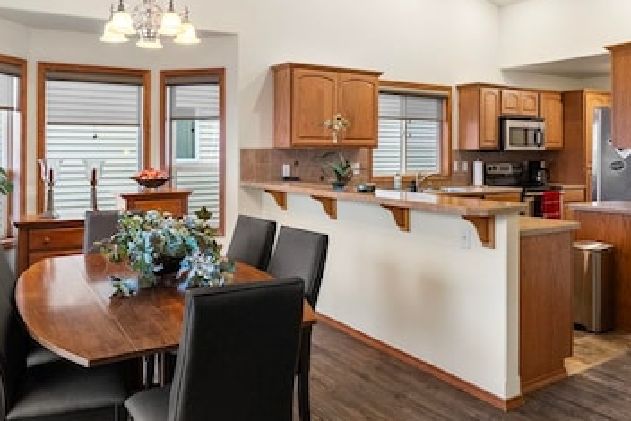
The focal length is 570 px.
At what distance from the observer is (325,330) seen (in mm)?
4429

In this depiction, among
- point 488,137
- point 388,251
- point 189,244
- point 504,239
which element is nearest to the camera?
point 189,244

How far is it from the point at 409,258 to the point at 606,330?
1.86 metres

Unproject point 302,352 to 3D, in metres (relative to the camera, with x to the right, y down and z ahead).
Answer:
(-0.06, 0.63, 2.64)

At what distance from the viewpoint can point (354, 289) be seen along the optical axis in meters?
4.27

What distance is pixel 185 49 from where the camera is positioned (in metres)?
5.09

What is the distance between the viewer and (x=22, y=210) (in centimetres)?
465

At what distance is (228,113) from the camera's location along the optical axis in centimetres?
512

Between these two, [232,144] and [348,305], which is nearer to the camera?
[348,305]

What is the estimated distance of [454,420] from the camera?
3.01 m

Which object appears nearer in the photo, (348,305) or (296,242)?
(296,242)

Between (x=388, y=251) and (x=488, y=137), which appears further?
(x=488, y=137)

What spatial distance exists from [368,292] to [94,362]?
2.59 meters

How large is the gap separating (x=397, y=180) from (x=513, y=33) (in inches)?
94.8

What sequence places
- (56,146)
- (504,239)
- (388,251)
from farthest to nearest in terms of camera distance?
1. (56,146)
2. (388,251)
3. (504,239)

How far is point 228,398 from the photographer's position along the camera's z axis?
1.77 m

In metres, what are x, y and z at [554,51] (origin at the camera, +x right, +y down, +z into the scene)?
(2.73, -1.83, 6.46)

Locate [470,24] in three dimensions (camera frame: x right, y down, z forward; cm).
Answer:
(186, -225, 674)

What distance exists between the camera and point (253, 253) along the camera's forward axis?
10.6ft

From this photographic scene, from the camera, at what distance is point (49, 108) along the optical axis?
472 cm

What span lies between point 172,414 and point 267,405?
0.98 ft

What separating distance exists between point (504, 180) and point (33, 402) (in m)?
6.27

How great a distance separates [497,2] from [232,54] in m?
3.74
